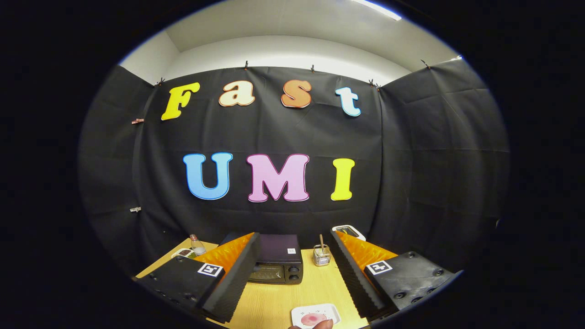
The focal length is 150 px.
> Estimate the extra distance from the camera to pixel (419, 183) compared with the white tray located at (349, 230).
About 4.3 inches.
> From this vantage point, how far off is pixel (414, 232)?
About 29.7 inches.
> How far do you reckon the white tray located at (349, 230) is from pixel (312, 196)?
About 12.9 inches.
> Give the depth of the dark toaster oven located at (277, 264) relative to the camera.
About 15.7 inches.
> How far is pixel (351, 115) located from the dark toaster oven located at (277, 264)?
About 43.2 inches.
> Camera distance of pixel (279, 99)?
About 34.1 inches.
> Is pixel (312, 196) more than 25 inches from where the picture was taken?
Yes.
